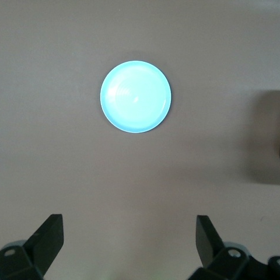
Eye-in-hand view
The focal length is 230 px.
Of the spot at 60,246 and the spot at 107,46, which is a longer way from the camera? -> The spot at 107,46
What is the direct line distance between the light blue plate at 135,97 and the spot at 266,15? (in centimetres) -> 39.1 centimeters
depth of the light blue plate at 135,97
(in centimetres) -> 60.6 centimeters
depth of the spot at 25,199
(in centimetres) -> 66.2 centimeters
